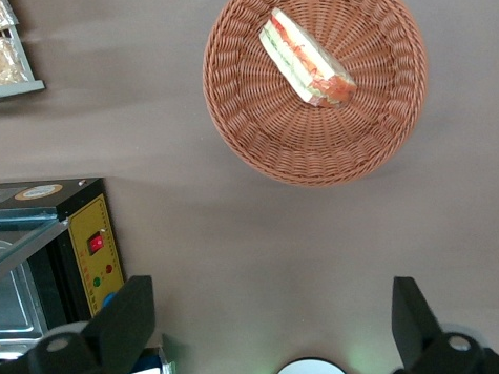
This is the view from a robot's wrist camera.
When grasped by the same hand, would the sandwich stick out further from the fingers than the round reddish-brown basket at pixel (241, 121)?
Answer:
No
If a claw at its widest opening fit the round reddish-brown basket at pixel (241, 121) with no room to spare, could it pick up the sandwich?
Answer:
Yes
